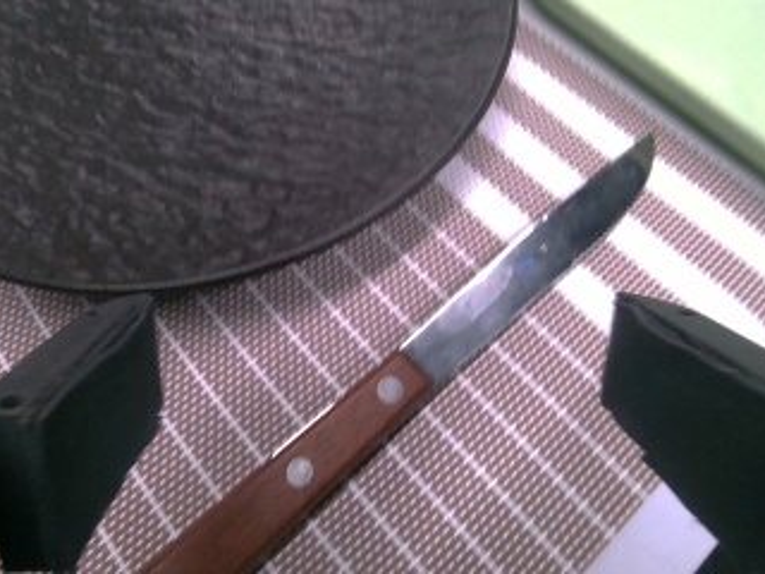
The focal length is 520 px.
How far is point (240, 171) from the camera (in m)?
0.144
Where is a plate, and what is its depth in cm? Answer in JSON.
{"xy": [106, 147], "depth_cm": 14.9}
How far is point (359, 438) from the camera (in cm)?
12.4
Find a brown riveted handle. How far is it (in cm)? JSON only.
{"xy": [223, 544], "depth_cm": 11.6}
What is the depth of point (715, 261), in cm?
14.4
